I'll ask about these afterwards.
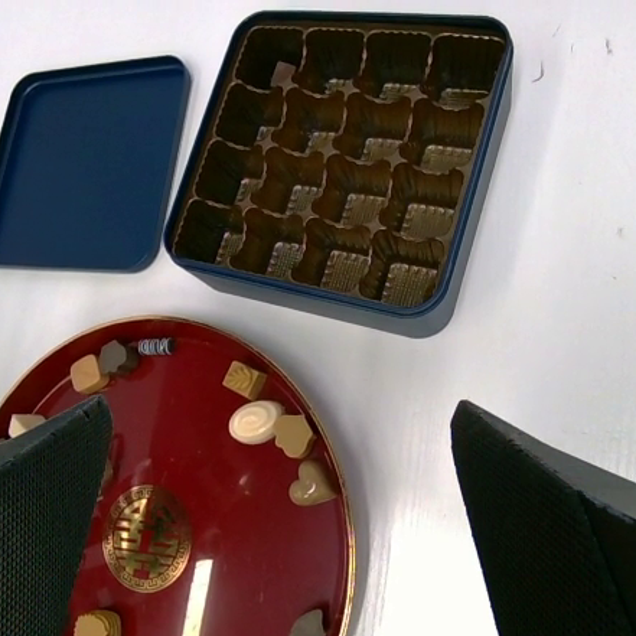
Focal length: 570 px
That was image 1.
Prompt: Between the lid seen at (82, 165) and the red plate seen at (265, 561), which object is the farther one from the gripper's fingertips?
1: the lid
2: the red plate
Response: 1

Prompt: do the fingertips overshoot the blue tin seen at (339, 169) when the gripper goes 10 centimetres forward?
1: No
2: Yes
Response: 1

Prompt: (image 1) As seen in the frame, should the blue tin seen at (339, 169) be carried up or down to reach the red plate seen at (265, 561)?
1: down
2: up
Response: 1

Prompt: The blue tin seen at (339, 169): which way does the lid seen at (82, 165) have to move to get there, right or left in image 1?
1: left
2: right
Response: 2

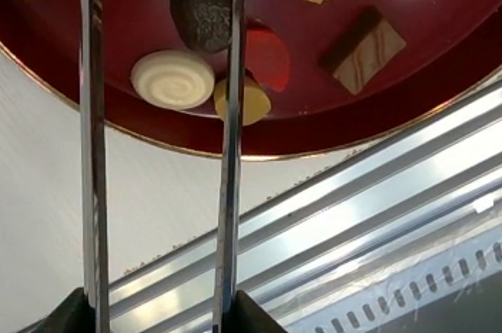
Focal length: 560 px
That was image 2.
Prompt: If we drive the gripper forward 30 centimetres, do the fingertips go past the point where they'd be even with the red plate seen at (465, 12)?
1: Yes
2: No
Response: 1

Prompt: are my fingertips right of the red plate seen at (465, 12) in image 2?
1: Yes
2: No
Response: 2

